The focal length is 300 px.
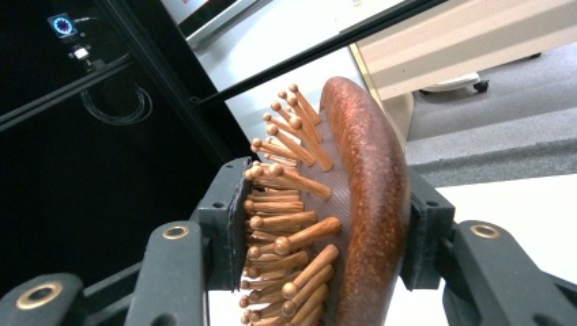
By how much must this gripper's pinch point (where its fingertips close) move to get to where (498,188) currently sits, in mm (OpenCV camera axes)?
(215, 21, 199)

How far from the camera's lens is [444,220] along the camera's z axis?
0.249 ft

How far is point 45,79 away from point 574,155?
6.160 feet

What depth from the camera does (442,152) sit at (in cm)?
132.0

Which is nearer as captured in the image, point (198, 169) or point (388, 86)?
point (388, 86)

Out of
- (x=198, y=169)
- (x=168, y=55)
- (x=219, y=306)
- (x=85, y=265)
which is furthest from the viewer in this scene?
(x=198, y=169)

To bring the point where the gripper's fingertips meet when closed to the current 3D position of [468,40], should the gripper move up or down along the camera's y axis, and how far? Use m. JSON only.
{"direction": "up", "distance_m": 0.450}

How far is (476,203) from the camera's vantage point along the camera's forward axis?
307 mm

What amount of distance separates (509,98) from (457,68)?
0.46 metres

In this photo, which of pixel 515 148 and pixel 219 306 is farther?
pixel 515 148

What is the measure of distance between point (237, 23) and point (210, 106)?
38.9 cm

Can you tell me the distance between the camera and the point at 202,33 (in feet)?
4.59

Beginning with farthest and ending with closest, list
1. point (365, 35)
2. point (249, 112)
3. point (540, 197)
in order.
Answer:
point (249, 112)
point (365, 35)
point (540, 197)

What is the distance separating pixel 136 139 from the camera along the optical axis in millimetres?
1306

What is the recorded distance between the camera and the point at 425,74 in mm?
1189

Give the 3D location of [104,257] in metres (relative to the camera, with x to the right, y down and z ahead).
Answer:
(-0.726, 0.376, 1.162)

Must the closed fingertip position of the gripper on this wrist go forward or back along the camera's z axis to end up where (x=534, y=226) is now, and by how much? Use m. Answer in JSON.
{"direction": "forward", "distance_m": 0.136}

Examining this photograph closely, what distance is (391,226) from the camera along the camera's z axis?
0.210ft

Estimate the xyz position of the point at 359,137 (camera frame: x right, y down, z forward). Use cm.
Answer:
(1.8, -0.6, 7.3)

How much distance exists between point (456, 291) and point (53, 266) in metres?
1.35

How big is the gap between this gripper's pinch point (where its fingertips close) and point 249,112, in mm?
1561

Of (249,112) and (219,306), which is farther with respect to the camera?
(249,112)

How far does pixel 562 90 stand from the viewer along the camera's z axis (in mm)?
1249

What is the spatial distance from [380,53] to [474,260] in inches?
50.40

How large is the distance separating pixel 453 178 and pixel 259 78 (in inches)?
33.89

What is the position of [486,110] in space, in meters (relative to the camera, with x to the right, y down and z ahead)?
(0.943, -0.247, 1.392)

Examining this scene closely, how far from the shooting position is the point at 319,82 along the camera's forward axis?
1360 millimetres
